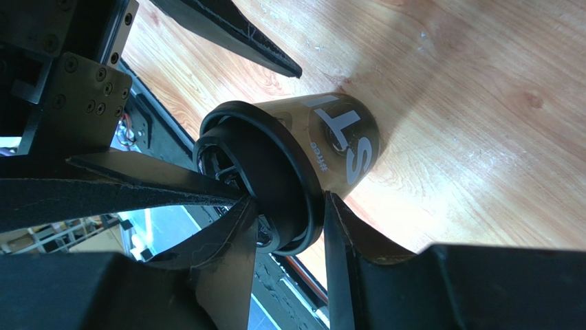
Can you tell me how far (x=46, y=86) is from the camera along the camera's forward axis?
0.358 feet

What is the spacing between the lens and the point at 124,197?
112mm

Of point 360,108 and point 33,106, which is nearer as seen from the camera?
point 33,106

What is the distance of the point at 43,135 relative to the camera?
115 mm

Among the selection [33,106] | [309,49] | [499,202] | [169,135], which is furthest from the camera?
[169,135]

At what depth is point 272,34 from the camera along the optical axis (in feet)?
0.782

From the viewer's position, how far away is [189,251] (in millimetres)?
75

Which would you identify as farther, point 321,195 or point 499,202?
point 499,202

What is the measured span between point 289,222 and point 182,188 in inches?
2.02

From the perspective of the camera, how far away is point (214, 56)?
0.985 feet

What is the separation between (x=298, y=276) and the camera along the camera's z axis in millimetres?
365

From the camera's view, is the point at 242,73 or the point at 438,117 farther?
the point at 242,73

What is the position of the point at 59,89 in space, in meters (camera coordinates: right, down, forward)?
(-0.089, -0.029, 0.113)

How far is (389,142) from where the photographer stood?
20.4 cm

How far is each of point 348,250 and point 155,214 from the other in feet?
2.124

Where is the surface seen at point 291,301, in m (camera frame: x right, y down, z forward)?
(0.003, 0.179, 0.380)

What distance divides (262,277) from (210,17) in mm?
363

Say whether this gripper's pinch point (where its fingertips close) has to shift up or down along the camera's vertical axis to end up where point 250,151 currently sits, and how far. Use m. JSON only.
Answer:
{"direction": "up", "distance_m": 0.023}

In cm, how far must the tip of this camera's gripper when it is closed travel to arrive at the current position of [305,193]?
1.4

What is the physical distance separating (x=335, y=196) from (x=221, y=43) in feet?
0.297

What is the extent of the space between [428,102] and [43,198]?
0.617 feet

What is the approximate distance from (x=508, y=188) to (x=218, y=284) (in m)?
0.170

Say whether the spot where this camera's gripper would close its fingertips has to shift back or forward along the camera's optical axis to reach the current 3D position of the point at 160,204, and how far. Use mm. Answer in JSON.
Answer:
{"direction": "back", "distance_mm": 24}

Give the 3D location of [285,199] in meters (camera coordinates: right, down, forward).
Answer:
(-0.002, 0.017, 0.138)

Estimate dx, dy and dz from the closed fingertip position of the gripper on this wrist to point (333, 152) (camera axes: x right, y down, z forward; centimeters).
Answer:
(2.4, -2.3, 0.8)

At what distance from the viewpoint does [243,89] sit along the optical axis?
0.289 metres

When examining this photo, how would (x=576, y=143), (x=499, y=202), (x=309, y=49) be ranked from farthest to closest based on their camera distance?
(x=309, y=49), (x=499, y=202), (x=576, y=143)
